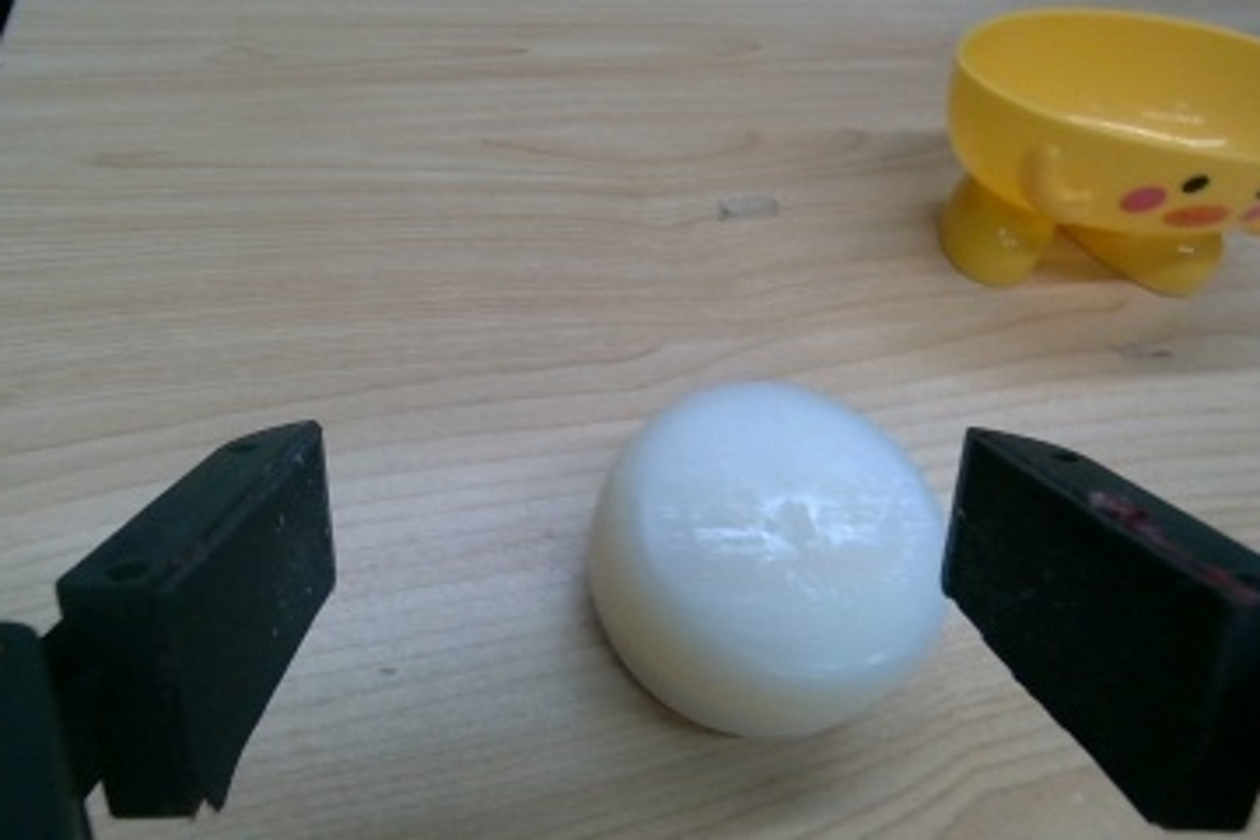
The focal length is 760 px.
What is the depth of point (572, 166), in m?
0.25
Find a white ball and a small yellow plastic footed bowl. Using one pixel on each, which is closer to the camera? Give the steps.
White ball: pixel (768, 551), depth ≈ 13.2 cm
Small yellow plastic footed bowl: pixel (1142, 162), depth ≈ 19.1 cm
Comparison: 13.2 < 19.1
Closer: white ball
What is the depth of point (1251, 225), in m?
0.21
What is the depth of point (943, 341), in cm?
22.0
